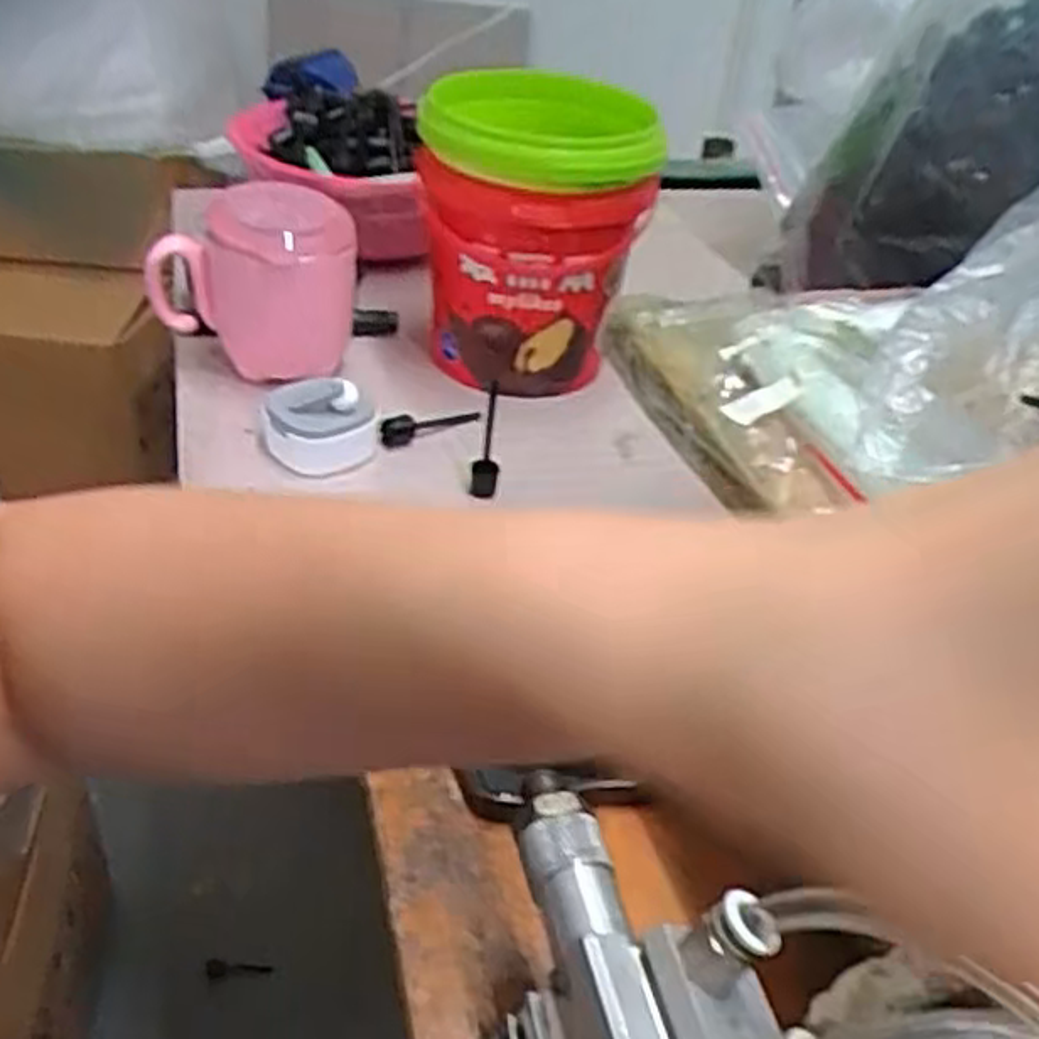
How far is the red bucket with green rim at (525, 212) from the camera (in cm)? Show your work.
Edges: (539, 70), (539, 397)
Physical span: about 18.6 cm
Span in the image = 397 - 70 = 327 px
Focal length: about 1060 px
Depth = focal length * physical span / span in the image = 1060 * 18.6 / 327 = 60.3 cm
